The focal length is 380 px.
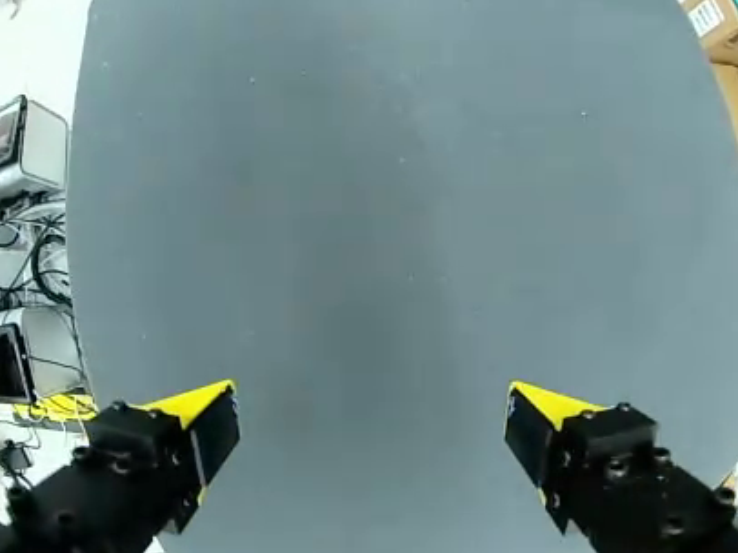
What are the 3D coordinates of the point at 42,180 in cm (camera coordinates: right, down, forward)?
(-88.4, -23.2, 72.7)

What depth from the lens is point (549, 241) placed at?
0.830 feet

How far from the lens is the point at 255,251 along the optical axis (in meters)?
0.238

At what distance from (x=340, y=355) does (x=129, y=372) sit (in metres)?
0.155

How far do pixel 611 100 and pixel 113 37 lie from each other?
0.440 m

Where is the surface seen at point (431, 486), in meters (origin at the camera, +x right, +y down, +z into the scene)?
(0.046, 0.155, 0.248)

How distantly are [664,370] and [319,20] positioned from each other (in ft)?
1.372

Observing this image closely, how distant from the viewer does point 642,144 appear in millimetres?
261

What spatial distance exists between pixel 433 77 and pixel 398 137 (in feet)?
0.185

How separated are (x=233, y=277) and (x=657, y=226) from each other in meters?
0.343

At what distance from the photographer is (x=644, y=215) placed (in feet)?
0.857

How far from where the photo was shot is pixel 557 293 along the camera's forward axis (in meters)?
0.254

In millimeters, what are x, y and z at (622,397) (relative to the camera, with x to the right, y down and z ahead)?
(214, 108, 261)

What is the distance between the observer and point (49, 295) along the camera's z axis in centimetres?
80.6

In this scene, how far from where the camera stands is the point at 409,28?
0.801 ft

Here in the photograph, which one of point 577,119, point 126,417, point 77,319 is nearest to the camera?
point 126,417

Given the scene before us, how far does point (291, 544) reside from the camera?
0.241 metres

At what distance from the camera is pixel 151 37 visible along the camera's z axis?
0.229 metres

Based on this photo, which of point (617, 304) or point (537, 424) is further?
point (617, 304)

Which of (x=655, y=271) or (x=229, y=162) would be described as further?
(x=655, y=271)

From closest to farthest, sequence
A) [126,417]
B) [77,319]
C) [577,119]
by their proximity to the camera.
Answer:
1. [126,417]
2. [77,319]
3. [577,119]

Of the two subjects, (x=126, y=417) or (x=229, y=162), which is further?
(x=229, y=162)

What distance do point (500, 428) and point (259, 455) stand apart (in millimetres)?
172
